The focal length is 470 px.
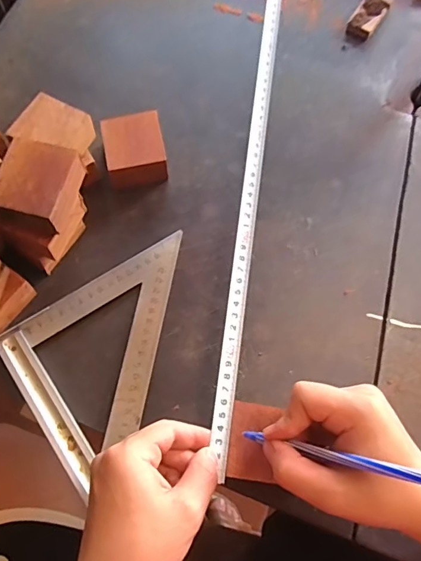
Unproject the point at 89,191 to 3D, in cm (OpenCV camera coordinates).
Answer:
(-11.9, -8.4, 45.6)

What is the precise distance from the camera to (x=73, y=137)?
1.380 ft

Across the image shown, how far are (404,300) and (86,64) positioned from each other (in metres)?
0.410

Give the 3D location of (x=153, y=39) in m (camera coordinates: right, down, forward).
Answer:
(-0.065, -0.263, 0.547)

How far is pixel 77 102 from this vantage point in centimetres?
50.7

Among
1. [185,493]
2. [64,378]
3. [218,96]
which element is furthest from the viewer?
[218,96]

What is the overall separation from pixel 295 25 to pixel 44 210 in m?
0.369

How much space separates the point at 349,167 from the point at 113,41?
11.60 inches

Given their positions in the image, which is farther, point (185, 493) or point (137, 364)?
point (137, 364)

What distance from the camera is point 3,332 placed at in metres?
0.391

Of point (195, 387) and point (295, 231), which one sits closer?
point (195, 387)

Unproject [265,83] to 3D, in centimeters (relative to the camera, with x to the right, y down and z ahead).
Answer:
(4.9, -17.9, 46.1)

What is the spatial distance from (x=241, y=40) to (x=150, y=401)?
39.9cm

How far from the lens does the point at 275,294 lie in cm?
42.1

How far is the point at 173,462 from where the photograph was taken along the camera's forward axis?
0.322 m

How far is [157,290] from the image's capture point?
1.366 ft

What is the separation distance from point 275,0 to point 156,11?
14.4 cm

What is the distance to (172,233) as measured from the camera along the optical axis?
0.441m

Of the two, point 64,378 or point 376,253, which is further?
point 376,253

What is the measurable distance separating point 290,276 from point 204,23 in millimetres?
318

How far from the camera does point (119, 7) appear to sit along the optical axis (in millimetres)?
562

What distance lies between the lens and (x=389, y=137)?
49.3 cm

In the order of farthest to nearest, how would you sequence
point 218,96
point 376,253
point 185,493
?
point 218,96 > point 376,253 > point 185,493
